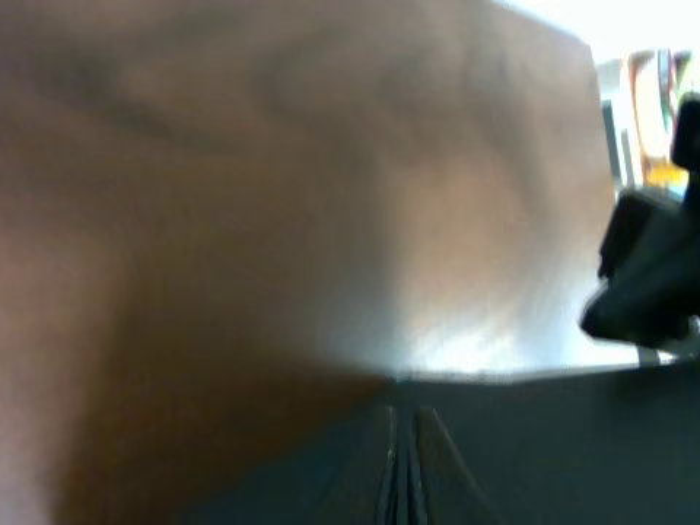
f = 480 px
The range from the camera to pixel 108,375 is 19.3 centimeters.
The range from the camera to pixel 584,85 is 77.0 centimeters.
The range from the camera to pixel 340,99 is 30.5 centimeters.
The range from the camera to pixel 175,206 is 21.8 centimeters.
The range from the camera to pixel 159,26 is 21.8 centimeters.
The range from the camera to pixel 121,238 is 20.0 centimeters.
